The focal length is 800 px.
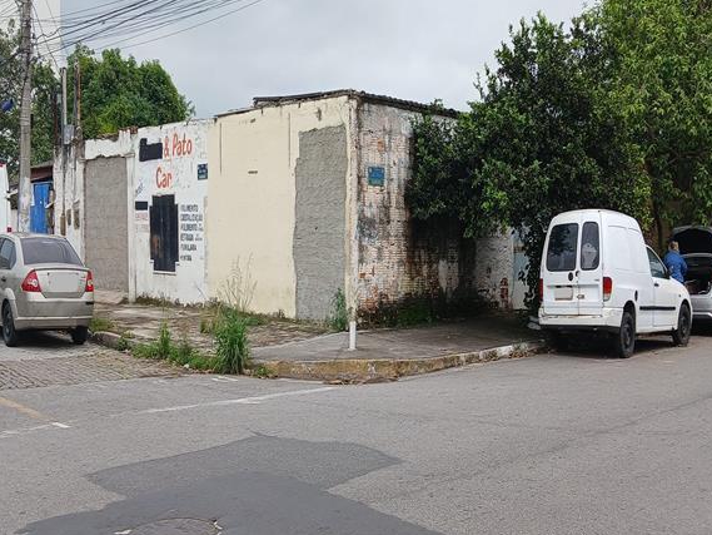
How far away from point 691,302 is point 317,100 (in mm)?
8581

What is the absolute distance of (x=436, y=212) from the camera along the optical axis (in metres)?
14.9

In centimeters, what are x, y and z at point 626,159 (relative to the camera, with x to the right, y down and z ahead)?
(494, -197, 1468)

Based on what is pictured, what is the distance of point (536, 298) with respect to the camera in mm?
15074

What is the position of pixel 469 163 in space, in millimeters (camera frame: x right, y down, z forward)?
(2085, -1903, 14704)

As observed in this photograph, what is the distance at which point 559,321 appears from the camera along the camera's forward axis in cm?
1311

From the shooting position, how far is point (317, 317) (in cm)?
1523

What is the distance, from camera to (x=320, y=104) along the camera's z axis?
15.1 m

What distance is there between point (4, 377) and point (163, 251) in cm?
889

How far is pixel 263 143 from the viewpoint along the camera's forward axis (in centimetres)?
1643

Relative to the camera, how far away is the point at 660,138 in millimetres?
16879

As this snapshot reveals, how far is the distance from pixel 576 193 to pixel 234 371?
7064 mm

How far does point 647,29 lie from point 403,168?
20.1ft

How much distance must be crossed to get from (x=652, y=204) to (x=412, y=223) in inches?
257

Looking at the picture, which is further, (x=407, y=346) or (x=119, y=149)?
(x=119, y=149)

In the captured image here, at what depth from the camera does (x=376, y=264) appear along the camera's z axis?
14812 mm

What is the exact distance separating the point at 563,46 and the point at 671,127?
11.5 feet

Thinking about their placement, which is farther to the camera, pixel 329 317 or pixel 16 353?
pixel 329 317

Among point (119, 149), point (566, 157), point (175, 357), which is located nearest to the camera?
point (175, 357)

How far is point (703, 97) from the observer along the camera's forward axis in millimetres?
15945

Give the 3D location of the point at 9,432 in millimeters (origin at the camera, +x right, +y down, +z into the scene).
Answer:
(-3295, 1570, 7626)

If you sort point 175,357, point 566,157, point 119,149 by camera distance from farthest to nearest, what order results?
point 119,149 → point 566,157 → point 175,357

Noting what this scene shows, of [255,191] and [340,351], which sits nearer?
[340,351]
